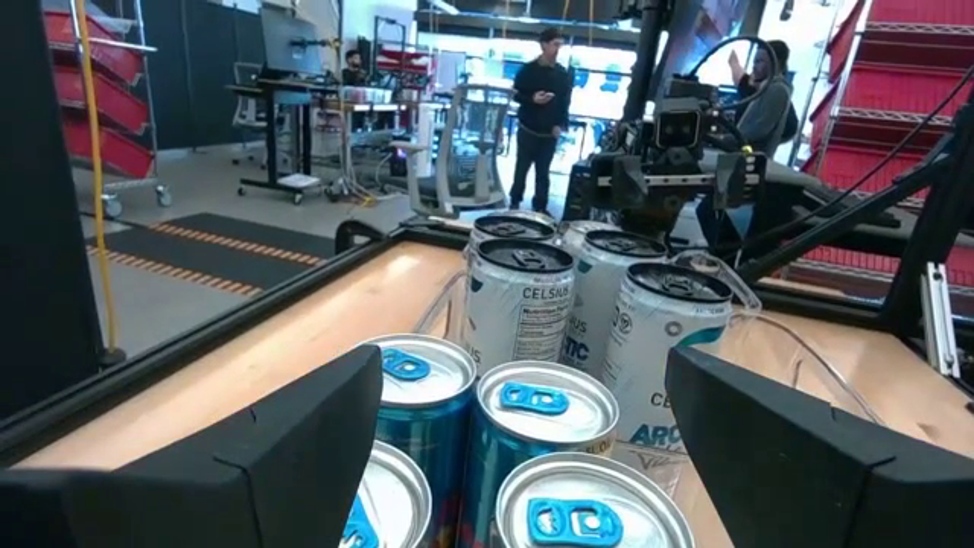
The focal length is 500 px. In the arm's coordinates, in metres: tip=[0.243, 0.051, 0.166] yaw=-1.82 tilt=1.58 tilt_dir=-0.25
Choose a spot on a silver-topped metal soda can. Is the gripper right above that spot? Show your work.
Silver-topped metal soda can: at (576, 501)
Spot straight below the gripper: (512, 535)
Offset right in the picture ≈ 0.018 m
Offset up in the picture ≈ 0.011 m
Picture right, in the arm's axes = (cos(yaw), sin(yaw)) = (cos(-1.82), sin(-1.82)) = (-0.247, -0.969)
Picture up, in the arm's axes = (-sin(yaw), cos(yaw)) = (0.969, -0.247)
Move = offset right × picture right + offset up × picture up = 0.018 × (-0.247, -0.969) + 0.011 × (0.969, -0.247) = (0.006, -0.020) m
Target = tip + move = (0.243, 0.051) + (0.006, -0.020) = (0.249, 0.031) m
Length of the move = √(0.006² + (-0.020)²) = 0.021 m
Lined up (within 0.02 m)? 0.021 ≥ 0.02, so no
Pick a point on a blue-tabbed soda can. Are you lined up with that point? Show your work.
Blue-tabbed soda can: at (428, 366)
Spot straight below the gripper: (512, 535)
Offset right in the picture ≈ -0.031 m
Offset up in the picture ≈ 0.076 m
Picture right, in the arm's axes = (cos(yaw), sin(yaw)) = (cos(-1.82), sin(-1.82)) = (-0.247, -0.969)
Picture up, in the arm's axes = (-sin(yaw), cos(yaw)) = (0.969, -0.247)
Move = offset right × picture right + offset up × picture up = -0.031 × (-0.247, -0.969) + 0.076 × (0.969, -0.247) = (0.081, 0.011) m
Target = tip + move = (0.243, 0.051) + (0.081, 0.011) = (0.324, 0.062) m
Length of the move = √(0.081² + 0.011²) = 0.082 m
Lined up (within 0.02 m)? 0.082 ≥ 0.02, so no
